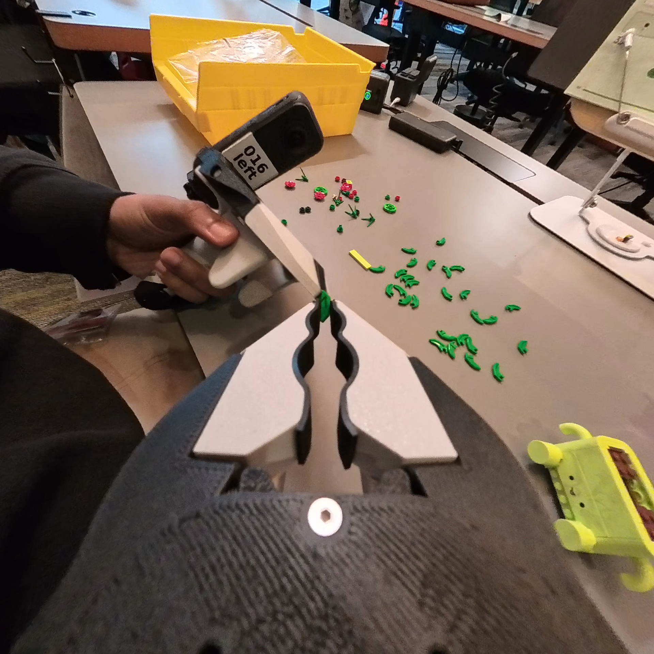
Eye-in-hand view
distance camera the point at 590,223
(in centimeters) Depth: 44.0 centimeters.
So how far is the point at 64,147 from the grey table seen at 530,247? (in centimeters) My estimate is 84.8 centimeters.
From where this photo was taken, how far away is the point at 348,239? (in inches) I'd say 13.4 inches.
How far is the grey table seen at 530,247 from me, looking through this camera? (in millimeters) Close to 390 millimeters.
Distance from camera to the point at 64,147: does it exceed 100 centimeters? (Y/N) N
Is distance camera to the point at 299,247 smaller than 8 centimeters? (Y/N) N
